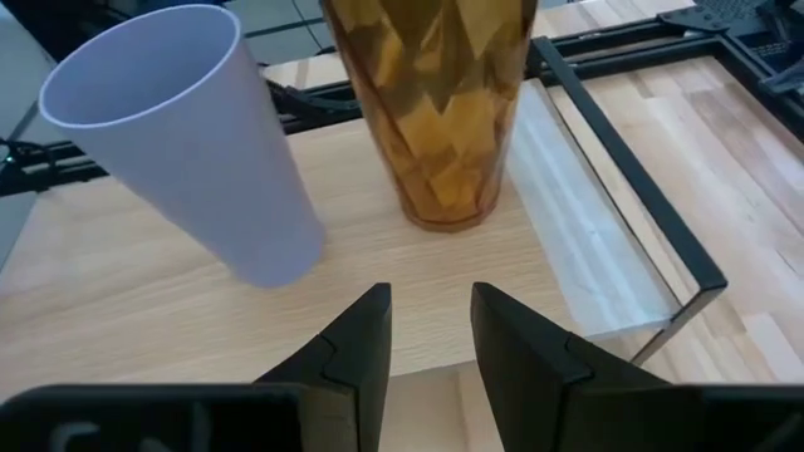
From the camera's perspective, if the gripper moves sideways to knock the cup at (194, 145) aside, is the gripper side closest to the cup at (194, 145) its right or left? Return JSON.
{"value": "left"}
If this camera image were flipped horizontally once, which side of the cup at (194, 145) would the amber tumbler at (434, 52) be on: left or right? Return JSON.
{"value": "left"}
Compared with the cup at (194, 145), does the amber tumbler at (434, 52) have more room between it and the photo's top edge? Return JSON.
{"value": "no"}
